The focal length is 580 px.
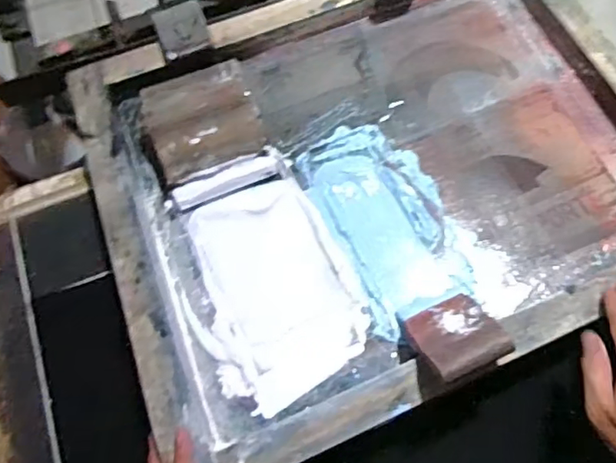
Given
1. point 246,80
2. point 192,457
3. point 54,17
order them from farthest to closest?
point 54,17, point 246,80, point 192,457

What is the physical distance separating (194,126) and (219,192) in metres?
0.073

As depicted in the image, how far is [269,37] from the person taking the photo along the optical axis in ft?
2.179

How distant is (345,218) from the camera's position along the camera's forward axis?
592 millimetres

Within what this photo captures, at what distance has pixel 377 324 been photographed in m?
0.547

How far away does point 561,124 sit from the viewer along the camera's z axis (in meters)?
0.611

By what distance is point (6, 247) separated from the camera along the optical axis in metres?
0.631

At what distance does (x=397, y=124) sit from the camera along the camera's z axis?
2.063 feet

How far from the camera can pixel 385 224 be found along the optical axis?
582mm

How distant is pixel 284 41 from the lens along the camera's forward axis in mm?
668

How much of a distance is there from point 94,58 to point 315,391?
441 millimetres

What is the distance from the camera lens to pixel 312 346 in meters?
0.549

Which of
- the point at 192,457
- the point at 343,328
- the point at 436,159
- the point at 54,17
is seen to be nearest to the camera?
the point at 192,457

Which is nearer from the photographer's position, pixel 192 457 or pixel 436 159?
pixel 192 457

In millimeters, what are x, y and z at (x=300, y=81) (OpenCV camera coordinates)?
(-7, -177, 679)

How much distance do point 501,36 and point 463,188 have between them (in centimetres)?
21.2

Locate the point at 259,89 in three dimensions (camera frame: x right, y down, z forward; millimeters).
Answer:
(-55, -165, 676)

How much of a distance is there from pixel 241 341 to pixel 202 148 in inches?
7.96

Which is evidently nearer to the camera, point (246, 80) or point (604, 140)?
point (604, 140)

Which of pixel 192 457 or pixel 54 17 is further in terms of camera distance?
pixel 54 17

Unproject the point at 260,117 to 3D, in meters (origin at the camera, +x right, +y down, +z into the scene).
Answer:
(-0.049, -0.124, 0.628)

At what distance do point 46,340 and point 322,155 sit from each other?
0.322m

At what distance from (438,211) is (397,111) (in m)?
0.129
